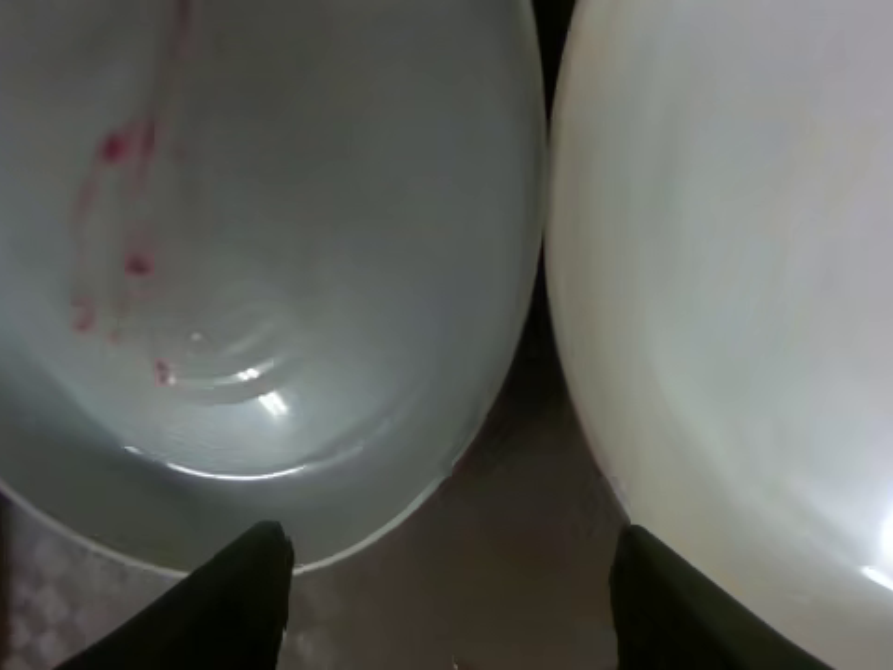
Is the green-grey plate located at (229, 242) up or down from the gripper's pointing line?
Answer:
up
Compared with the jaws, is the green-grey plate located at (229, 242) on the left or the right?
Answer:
left
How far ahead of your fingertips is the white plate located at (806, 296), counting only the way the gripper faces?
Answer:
0.029 m
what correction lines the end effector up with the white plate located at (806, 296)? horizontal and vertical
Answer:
right by 0.064 m, up by 0.032 m
